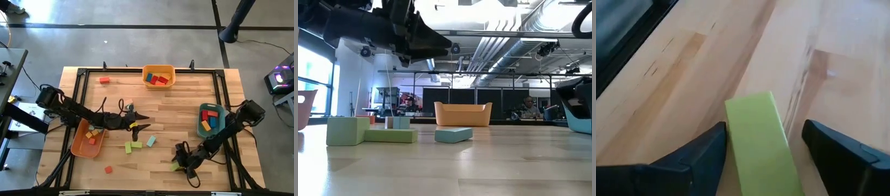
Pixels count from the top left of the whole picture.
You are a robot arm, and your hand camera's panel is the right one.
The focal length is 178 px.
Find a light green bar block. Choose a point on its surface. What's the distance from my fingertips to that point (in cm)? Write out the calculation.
Where the fingertips would meet: at (770, 129), depth ≈ 10.9 cm
Light green bar block: at (760, 142), depth ≈ 8.7 cm
Forward = object depth − fingertip depth = 8.7 − 10.9 = -2.2 cm
Right of the fingertips ≈ -0.7 cm
Down from the fingertips ≈ 0.3 cm
Straight-line distance = √(forward² + right² + down²) = √((-2.2)² + (-0.7)² + 0.3²) = 2.3 cm
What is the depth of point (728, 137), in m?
0.100
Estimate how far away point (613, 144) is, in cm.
10.2
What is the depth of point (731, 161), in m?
0.096
